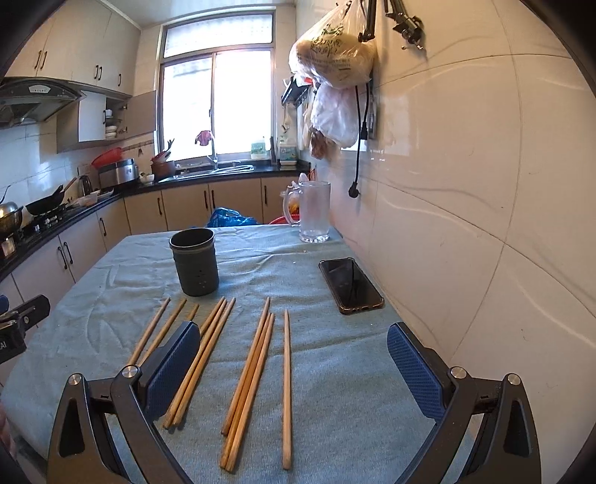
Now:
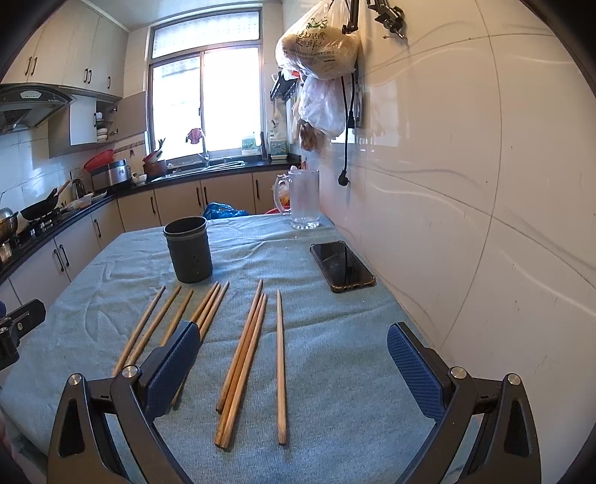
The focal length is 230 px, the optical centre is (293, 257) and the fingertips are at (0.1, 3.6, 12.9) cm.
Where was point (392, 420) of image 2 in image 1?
[393, 447]
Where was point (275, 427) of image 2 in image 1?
[280, 451]
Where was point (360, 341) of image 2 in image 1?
[367, 367]
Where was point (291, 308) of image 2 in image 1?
[299, 329]
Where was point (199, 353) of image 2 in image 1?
[204, 373]
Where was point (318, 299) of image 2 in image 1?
[326, 321]
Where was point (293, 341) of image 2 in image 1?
[300, 365]
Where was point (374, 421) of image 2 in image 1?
[376, 448]
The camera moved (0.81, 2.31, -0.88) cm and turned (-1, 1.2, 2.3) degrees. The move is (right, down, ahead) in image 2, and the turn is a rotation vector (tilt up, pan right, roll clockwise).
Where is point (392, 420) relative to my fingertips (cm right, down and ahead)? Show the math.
Same point in image 1: (393, 447)
Lens distortion: too large to triangulate
Depth by eye ≈ 16.6 cm
Right of the camera ≈ 9.6 cm
Down from the camera ≈ 15.9 cm
From the fingertips = (right, down, depth) - fingertips = (9.6, 15.9, 16.6) - (0.1, 3.6, 12.9) = (9.5, 12.3, 3.7) cm
Is that point where the fingertips would close? no
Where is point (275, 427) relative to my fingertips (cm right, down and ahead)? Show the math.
Same point in image 1: (280, 451)
Lens distortion: too large to triangulate
Depth by eye ≈ 17.0 cm
Right of the camera ≈ -1.7 cm
Down from the camera ≈ 15.8 cm
From the fingertips = (right, down, depth) - fingertips = (-1.7, 15.8, 17.0) - (0.1, 3.6, 12.9) = (-1.8, 12.2, 4.1) cm
Is that point where the fingertips would close? no
